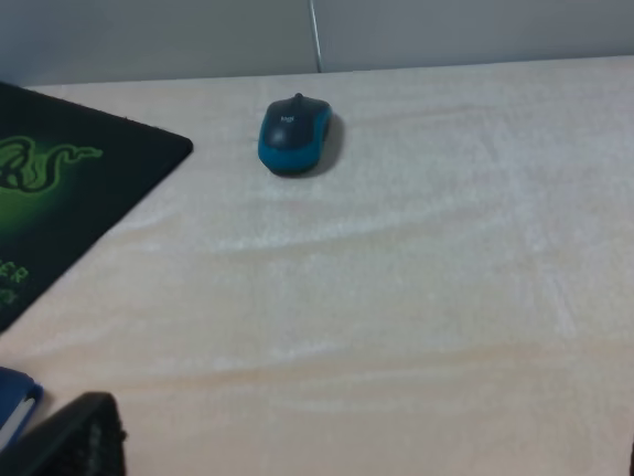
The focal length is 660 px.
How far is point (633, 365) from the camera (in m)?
0.412
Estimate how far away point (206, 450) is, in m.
0.399
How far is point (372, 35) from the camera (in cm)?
64.8
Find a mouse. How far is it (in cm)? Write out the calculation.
Position in the image: (294, 124)
Edges: (261, 126), (323, 143)
Size in pixels = √((323 − 261)² + (143 − 126)²) = 64 px
True size ≈ 5.3 cm
Depth = focal length × true size ÷ size in pixels = 660 × 5.3 ÷ 64 = 54.7 cm
